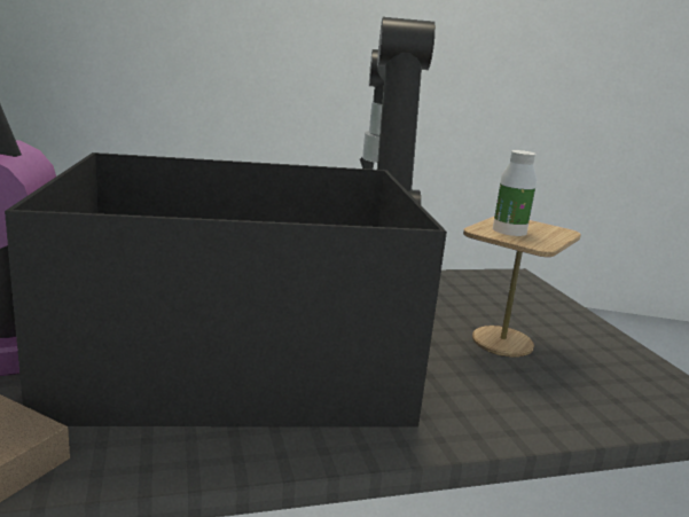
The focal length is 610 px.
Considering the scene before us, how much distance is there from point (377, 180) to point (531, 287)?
40.9cm

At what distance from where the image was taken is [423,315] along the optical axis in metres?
0.619

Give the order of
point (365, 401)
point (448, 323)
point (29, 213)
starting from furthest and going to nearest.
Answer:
1. point (448, 323)
2. point (365, 401)
3. point (29, 213)

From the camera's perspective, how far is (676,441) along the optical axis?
68.3 cm

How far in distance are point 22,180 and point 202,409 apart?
0.987ft

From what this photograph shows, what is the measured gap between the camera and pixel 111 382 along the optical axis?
600 millimetres

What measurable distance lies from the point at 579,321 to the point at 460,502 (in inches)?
43.78

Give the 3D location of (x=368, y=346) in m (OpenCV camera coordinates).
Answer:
(0.024, 0.089, 0.623)

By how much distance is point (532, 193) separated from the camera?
78.6 centimetres

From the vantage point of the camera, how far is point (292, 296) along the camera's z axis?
594mm

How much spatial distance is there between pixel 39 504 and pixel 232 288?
0.790ft

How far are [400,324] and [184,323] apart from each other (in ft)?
0.699

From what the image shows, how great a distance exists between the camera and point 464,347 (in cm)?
85.4

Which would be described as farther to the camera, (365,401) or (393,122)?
(393,122)

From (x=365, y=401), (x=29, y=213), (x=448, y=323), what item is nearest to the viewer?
(x=29, y=213)

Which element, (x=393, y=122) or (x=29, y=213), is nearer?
(x=29, y=213)

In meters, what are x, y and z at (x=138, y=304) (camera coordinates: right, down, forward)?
(-0.194, 0.043, 0.577)

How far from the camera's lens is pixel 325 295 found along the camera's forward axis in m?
0.598

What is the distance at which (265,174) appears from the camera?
0.848 m

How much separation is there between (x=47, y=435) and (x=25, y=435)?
0.059 feet

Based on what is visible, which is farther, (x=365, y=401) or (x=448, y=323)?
(x=448, y=323)

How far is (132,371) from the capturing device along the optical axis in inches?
23.58

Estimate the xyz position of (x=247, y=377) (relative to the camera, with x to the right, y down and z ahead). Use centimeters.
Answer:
(-9.8, 12.0, 61.7)
